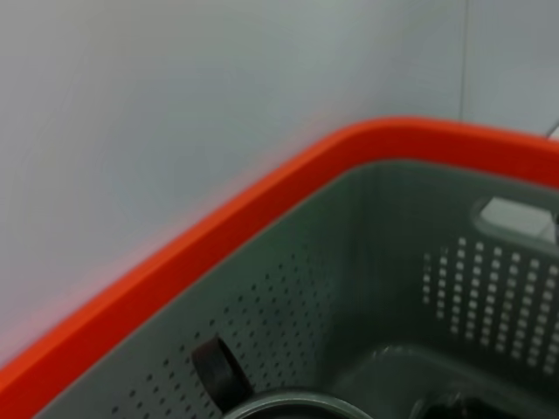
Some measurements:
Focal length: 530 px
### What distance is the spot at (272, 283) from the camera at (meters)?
0.291 m.

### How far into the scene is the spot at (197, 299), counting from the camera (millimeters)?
255 mm.

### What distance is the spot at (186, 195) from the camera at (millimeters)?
242 mm.

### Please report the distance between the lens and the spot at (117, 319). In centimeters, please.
22.6 cm.

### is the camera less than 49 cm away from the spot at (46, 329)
Yes.

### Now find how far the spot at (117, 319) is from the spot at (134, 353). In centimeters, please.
2.1 cm.

